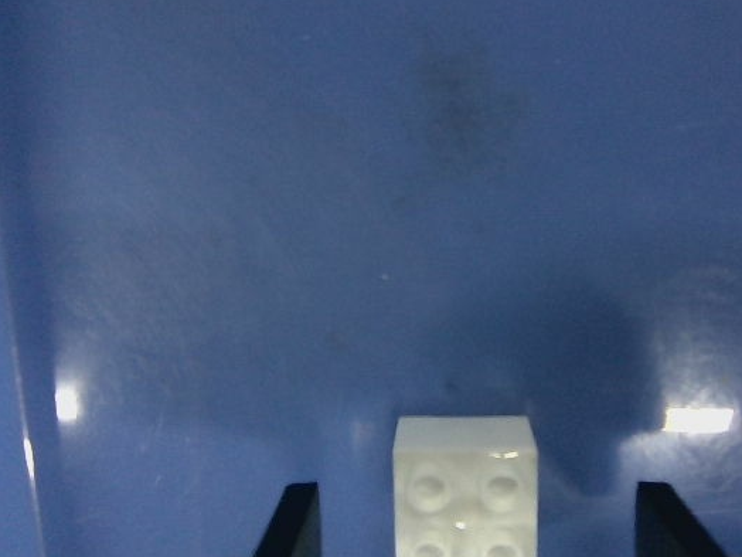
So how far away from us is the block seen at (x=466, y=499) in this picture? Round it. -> 6 inches.
